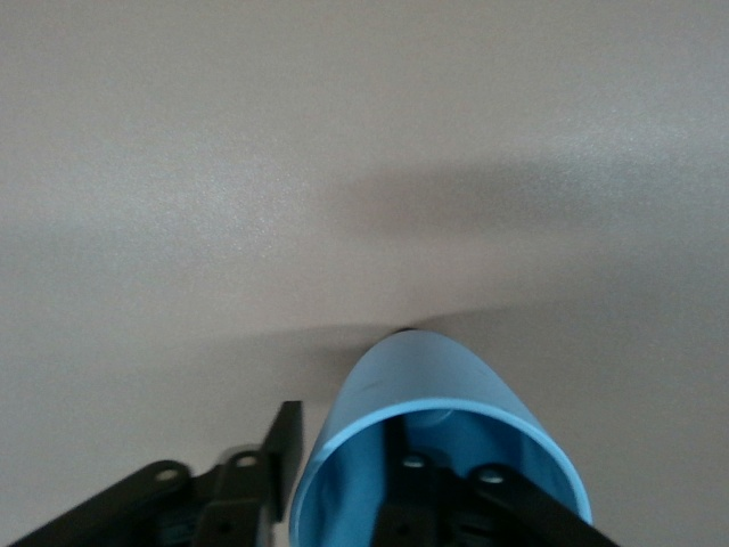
pixel <292, 268> distance from viewpoint (meters) ... 0.205
pixel <131, 408> or pixel <173, 39> farther away ... pixel <131, 408>
pixel <123, 106> camera distance (meters) ... 0.194
pixel <105, 256> depth (from camera) (meters) ... 0.205
